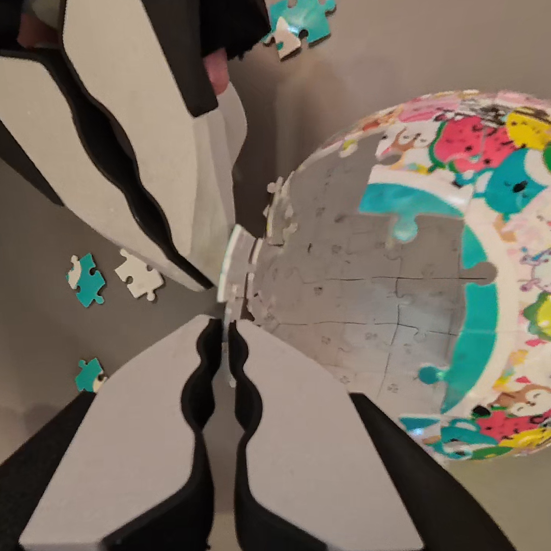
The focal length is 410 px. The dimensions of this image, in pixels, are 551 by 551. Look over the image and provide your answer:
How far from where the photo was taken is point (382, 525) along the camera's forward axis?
6.2 centimetres

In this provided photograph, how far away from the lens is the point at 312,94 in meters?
0.255

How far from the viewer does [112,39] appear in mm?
112

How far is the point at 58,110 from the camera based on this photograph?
123 millimetres

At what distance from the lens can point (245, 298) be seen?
0.139 m

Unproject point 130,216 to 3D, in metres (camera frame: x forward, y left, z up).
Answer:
(0.132, 0.047, 0.018)

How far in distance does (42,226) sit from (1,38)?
0.200 metres

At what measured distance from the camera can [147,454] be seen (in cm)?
7.1

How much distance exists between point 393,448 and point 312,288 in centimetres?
5.3

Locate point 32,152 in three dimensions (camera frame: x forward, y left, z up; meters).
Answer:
(0.131, 0.077, 0.038)

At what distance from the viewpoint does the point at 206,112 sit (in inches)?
4.68

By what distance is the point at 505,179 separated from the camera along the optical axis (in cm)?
10.9

